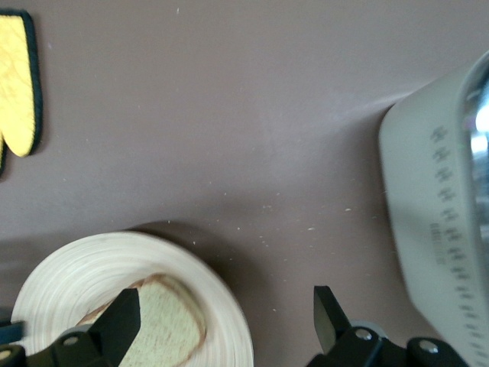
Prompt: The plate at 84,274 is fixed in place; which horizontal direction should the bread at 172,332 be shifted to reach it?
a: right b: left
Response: b

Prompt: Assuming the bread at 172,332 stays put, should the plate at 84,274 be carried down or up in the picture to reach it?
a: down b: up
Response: a

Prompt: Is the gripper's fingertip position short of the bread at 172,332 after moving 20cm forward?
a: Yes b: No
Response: b

